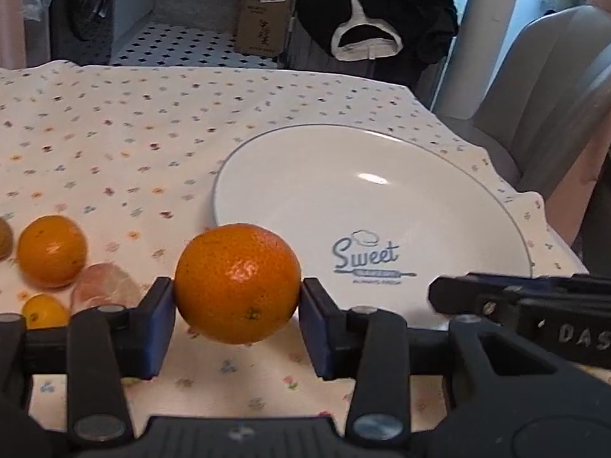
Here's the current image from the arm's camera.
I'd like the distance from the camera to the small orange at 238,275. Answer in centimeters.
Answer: approx. 13.9 cm
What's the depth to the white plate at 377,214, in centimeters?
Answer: approx. 32.9 cm
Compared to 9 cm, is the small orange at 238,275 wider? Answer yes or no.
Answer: no
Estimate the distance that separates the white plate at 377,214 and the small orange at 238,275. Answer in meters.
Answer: approx. 0.214 m
